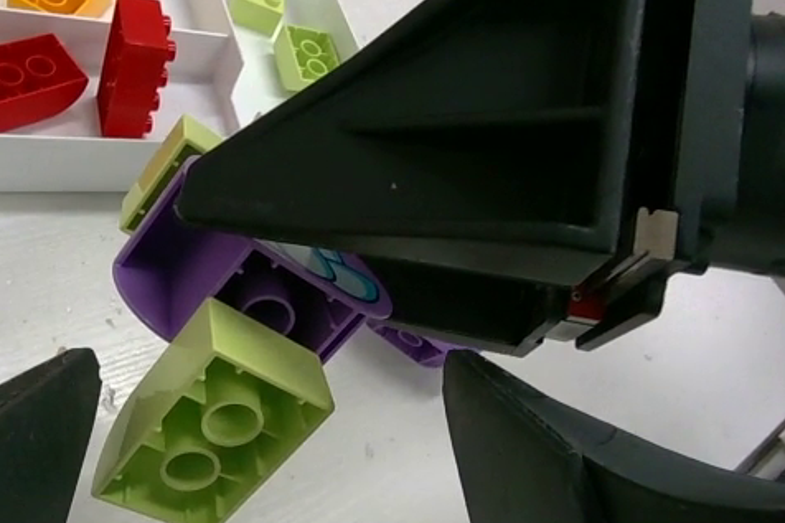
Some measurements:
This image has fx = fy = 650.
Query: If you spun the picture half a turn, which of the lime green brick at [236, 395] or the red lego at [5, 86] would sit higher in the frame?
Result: The lime green brick.
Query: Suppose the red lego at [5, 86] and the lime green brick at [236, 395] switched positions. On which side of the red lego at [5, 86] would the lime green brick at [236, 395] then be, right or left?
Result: Left.
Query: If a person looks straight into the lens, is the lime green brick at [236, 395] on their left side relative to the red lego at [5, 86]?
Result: Yes.
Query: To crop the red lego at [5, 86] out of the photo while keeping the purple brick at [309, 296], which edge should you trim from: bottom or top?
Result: Top.
